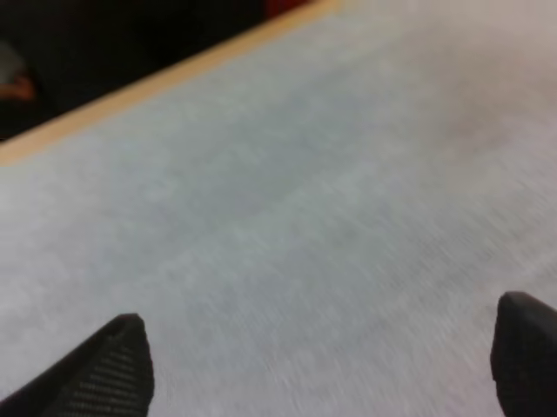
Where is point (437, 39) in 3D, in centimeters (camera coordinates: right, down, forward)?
(17.3, -21.0, 62.8)

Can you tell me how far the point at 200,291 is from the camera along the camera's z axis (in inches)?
17.49

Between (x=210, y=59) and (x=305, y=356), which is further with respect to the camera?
(x=210, y=59)

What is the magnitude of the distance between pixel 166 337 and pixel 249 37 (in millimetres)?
425

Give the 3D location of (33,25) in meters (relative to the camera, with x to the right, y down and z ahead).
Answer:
(-0.313, -0.235, 0.651)

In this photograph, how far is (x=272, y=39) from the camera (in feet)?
2.22

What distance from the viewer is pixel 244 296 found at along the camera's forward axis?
43.4cm

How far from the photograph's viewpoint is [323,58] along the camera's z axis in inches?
25.06

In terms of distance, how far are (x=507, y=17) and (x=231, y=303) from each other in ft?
1.58

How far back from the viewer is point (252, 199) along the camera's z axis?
19.86 inches

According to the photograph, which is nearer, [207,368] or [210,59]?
[207,368]

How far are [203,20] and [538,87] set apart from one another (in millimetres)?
459

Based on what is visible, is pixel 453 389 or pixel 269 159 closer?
pixel 453 389

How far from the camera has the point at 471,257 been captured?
0.43 m

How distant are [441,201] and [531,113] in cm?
14.6

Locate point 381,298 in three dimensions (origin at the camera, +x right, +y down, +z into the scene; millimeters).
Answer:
(72, 63, 415)

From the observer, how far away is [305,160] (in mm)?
528

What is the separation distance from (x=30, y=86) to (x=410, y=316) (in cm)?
57.3

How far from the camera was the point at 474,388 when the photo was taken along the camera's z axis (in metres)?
0.36

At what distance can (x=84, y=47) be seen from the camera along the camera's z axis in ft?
2.27

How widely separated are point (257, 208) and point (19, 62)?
0.40m
